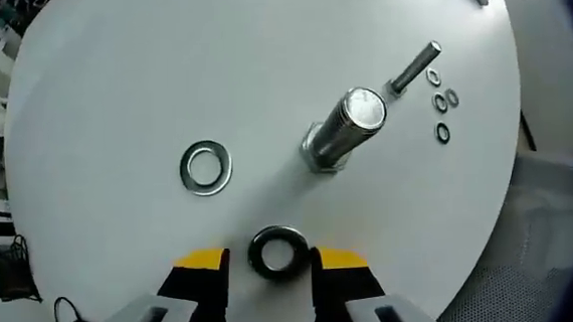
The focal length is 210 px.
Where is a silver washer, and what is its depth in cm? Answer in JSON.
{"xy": [206, 146], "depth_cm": 14.0}
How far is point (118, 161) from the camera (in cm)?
13.9
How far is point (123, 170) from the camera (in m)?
0.138
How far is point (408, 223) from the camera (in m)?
0.126
